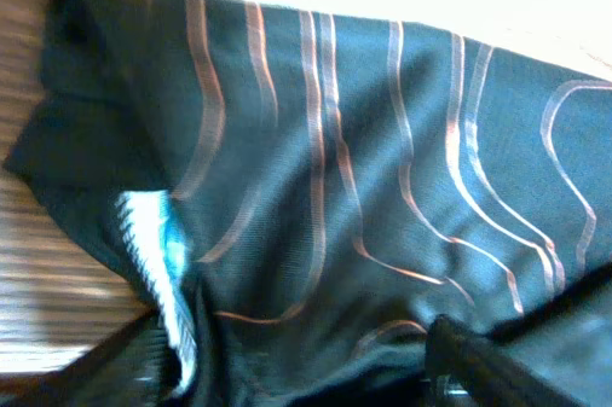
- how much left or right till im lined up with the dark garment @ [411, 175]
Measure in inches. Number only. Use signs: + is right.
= 1.0
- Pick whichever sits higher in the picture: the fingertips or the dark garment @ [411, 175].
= The dark garment @ [411, 175]
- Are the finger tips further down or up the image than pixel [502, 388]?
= Up
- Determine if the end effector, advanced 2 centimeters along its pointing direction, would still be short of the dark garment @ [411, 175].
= No
